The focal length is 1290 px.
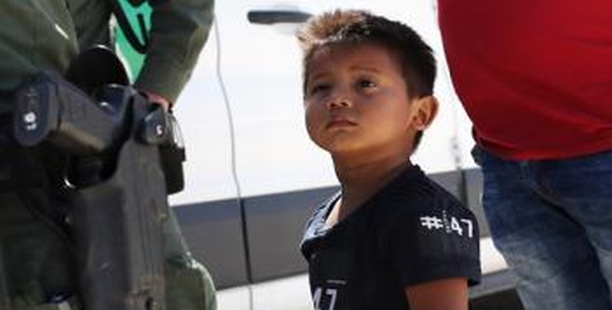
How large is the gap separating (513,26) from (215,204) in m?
1.58

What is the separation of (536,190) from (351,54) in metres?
0.41

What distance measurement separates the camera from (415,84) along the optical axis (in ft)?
7.71

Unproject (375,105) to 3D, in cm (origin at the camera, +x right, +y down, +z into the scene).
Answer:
(12, -9, 226)

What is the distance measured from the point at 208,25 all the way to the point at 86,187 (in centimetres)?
126

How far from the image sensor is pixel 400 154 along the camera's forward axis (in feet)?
7.51

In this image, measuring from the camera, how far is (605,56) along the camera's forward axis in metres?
2.15

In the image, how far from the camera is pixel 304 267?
3.81 metres

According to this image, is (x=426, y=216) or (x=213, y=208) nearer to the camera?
(x=426, y=216)

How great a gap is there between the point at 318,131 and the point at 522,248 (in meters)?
0.44

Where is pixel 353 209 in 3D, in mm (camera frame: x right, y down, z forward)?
(83, 96, 2255)

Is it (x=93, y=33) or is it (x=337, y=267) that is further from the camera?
(x=93, y=33)

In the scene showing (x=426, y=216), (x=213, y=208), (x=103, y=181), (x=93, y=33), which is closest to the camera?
(x=103, y=181)

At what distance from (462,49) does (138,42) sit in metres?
0.81

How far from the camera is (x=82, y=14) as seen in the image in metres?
2.71

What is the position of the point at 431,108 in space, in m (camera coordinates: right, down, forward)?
(0.23, -0.08, 2.37)

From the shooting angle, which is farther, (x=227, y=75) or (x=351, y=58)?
(x=227, y=75)

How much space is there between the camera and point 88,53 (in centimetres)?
171

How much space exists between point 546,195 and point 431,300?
35 centimetres

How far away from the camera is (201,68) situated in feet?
11.8

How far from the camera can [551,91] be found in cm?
221

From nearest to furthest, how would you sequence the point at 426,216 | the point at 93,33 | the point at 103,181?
the point at 103,181 < the point at 426,216 < the point at 93,33

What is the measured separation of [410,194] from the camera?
2180 mm
